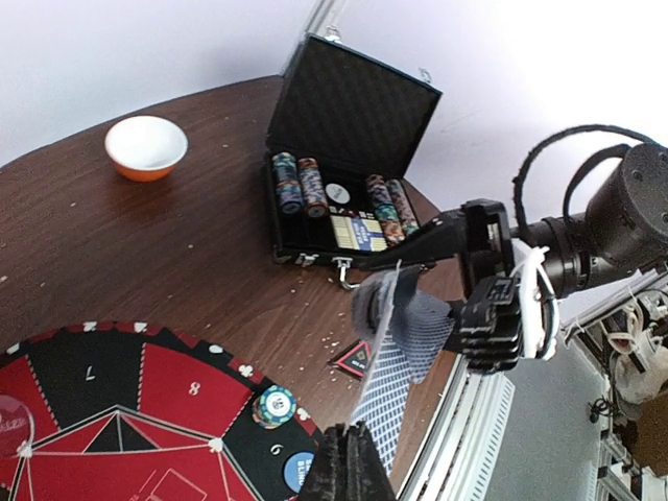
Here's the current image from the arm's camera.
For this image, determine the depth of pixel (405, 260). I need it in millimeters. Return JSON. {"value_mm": 221}
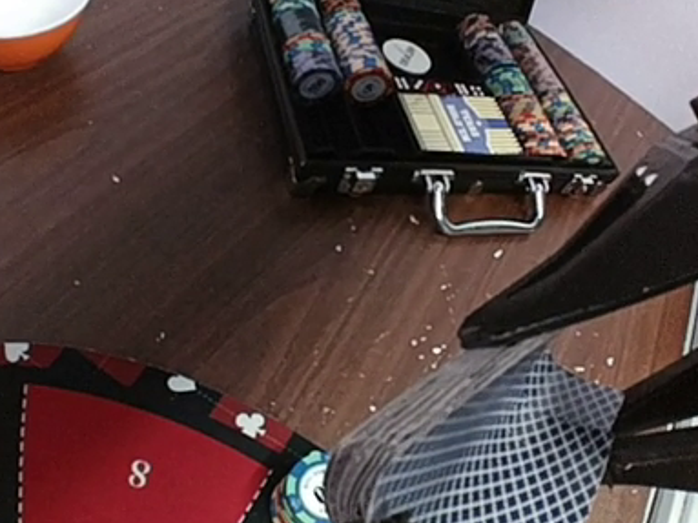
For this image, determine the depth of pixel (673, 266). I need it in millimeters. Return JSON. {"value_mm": 112}
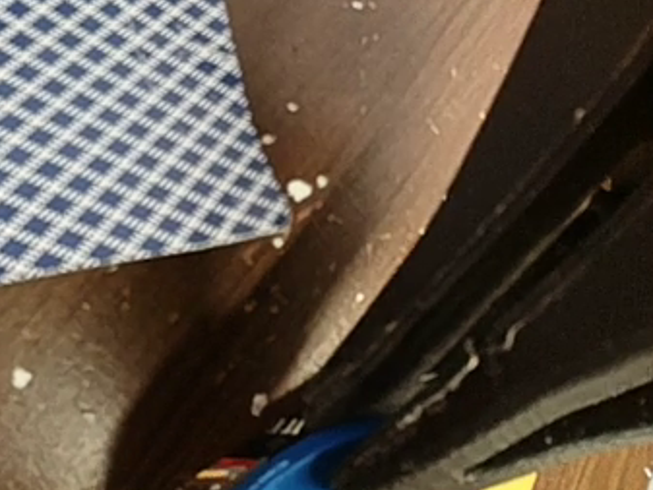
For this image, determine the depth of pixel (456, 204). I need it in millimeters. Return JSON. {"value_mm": 78}
